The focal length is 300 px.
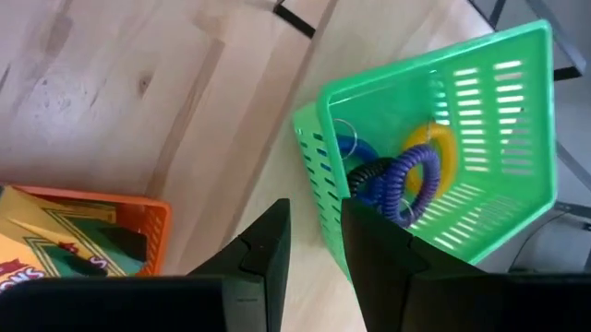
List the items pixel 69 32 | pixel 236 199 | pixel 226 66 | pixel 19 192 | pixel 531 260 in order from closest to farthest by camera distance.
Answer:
pixel 19 192 → pixel 69 32 → pixel 226 66 → pixel 236 199 → pixel 531 260

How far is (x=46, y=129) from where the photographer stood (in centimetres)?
23.3

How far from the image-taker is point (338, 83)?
0.123 meters

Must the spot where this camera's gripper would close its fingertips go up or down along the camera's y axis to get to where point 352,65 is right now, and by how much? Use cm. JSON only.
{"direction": "up", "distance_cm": 7.9}

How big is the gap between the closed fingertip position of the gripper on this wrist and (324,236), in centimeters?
8.0

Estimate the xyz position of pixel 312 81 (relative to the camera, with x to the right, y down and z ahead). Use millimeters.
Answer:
(10, -48, 169)

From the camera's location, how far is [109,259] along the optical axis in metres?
0.207

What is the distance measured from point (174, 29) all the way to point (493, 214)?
11.53 inches

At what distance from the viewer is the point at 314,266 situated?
186 mm

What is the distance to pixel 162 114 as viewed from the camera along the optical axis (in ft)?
0.882

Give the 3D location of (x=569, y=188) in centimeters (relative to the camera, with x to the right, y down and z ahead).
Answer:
(219.3, 17.8, 236.9)

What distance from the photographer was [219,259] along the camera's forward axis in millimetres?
64

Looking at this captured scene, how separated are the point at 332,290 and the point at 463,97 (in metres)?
0.161

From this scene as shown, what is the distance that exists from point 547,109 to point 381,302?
185 millimetres

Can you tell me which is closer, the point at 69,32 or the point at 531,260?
the point at 69,32

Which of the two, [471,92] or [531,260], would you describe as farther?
[531,260]

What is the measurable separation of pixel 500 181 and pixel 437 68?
0.307 ft

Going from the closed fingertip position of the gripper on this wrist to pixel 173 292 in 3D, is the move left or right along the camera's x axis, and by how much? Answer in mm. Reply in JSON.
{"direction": "left", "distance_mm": 25}

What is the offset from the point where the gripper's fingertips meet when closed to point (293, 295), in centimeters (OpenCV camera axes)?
(-1.1, 6.0, 7.3)

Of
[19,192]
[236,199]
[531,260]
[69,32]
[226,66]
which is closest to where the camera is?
[19,192]

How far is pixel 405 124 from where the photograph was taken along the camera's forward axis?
208 mm

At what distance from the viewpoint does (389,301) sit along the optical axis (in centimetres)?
6.8

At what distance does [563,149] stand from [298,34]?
110.37 inches

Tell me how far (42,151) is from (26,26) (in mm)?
93

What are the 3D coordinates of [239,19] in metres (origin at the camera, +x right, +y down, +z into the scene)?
(-0.053, -0.141, 0.288)

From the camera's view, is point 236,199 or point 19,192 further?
point 236,199

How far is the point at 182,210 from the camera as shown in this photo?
287 mm
